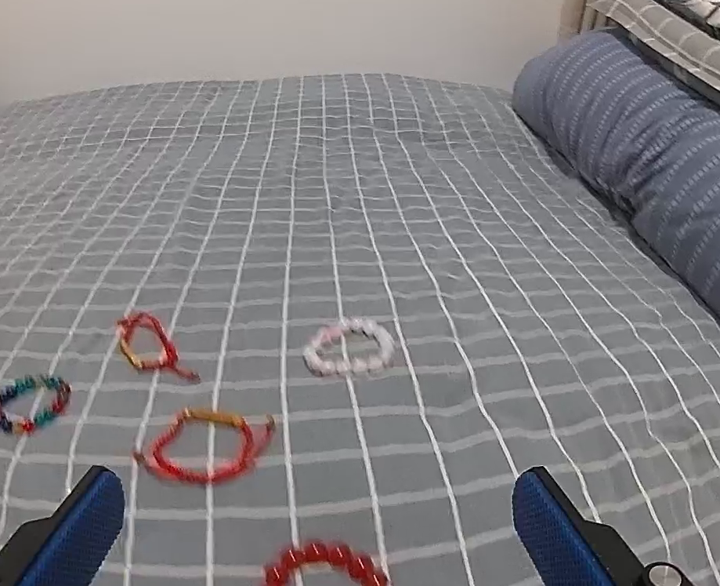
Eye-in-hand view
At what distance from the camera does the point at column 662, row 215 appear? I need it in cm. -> 54.8 centimetres
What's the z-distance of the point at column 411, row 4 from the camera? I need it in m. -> 1.030 metres
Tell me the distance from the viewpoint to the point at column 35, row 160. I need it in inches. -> 30.8 inches
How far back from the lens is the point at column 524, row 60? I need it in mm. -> 1120 millimetres
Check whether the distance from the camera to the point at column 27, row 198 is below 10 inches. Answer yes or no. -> no
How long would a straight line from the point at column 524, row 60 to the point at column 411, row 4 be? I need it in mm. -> 327 millimetres
